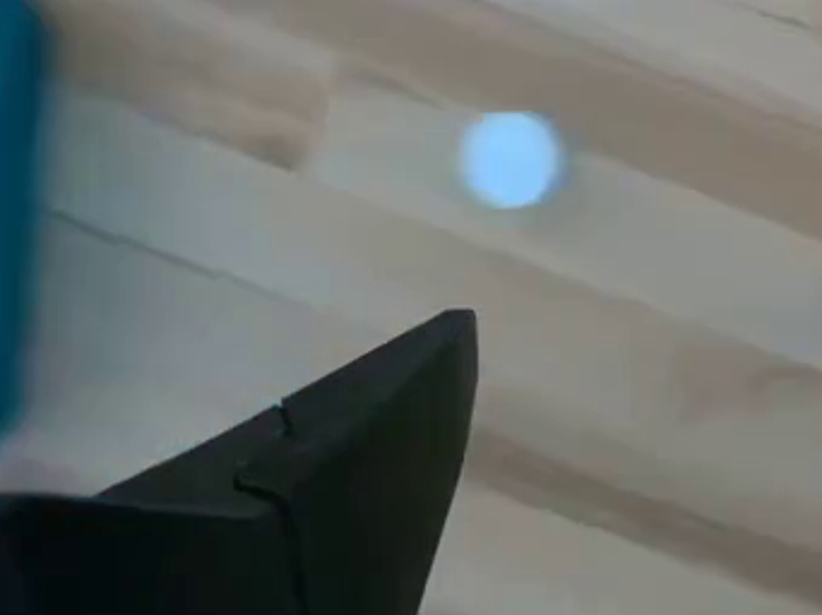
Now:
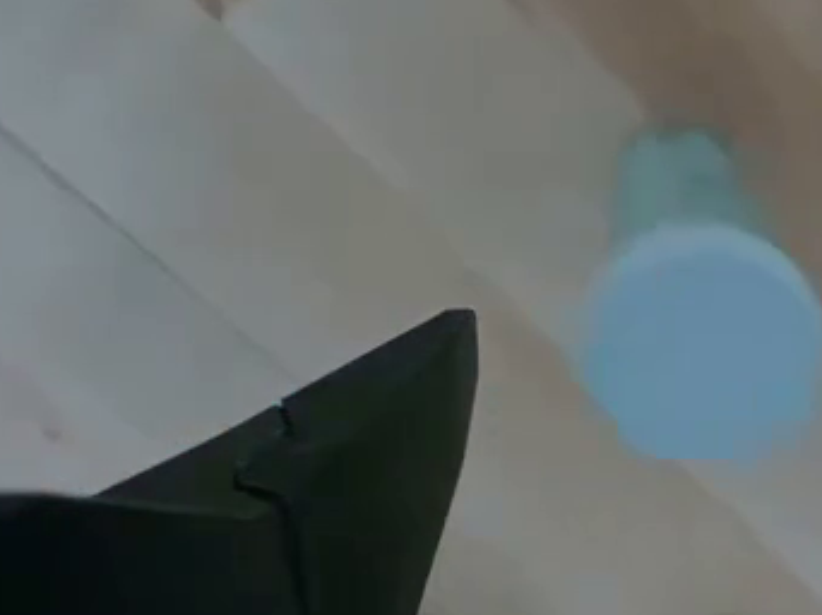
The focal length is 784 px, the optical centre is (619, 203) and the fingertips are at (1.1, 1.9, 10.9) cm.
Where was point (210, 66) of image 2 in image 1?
[310, 199]
